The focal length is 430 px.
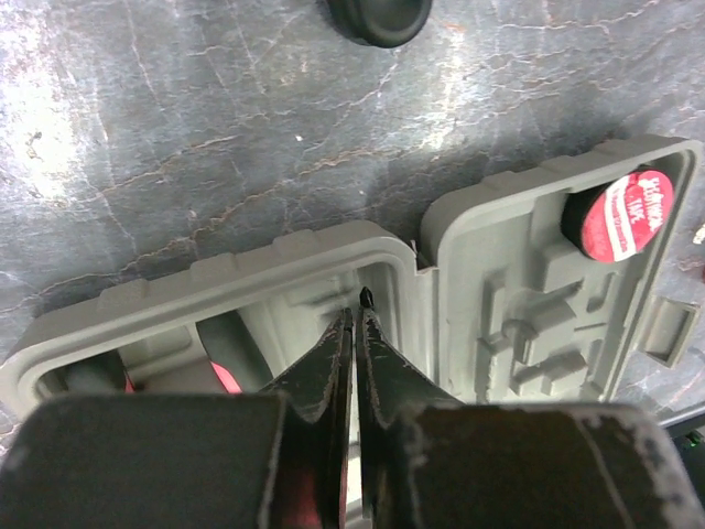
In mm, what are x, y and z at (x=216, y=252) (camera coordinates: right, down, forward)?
(-46, -4, 140)

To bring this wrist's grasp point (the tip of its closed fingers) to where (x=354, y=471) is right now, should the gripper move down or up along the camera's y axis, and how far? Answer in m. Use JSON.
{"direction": "down", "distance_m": 0.076}

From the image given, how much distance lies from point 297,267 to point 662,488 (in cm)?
10.5

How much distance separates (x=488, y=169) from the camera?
0.539 feet

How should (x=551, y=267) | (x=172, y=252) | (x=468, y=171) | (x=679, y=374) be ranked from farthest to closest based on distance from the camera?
1. (x=679, y=374)
2. (x=551, y=267)
3. (x=468, y=171)
4. (x=172, y=252)

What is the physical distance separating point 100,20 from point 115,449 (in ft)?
0.35

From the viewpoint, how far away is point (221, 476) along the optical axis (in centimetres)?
3.1

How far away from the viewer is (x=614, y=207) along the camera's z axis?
17.4 cm

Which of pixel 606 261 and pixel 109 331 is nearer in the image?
pixel 109 331

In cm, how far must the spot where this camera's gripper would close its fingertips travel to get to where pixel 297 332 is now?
2.4

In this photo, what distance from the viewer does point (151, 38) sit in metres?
0.10

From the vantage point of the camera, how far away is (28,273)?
121 millimetres

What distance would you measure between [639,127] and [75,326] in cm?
22.0

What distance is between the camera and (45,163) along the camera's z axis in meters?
0.11

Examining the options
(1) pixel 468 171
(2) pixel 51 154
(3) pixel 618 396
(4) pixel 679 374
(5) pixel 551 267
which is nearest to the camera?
(2) pixel 51 154

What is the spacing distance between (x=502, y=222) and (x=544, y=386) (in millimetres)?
108

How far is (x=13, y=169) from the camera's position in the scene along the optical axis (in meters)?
0.11

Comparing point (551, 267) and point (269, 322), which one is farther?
point (551, 267)

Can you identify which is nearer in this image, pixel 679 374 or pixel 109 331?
pixel 109 331

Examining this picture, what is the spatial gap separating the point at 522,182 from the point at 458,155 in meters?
0.02

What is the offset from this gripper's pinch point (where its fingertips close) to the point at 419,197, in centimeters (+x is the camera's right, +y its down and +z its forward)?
(2.4, -4.5, 1.0)

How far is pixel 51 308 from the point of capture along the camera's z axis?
0.13 metres

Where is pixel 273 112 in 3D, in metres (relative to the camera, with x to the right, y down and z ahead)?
(-0.025, -0.044, 0.124)

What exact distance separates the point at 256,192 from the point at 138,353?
0.07 m

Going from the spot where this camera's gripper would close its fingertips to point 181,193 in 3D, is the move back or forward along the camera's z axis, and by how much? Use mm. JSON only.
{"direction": "back", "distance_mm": 23}

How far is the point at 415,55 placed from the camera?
131 mm

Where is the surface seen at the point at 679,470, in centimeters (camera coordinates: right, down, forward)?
(2.4, 1.5, 3.2)
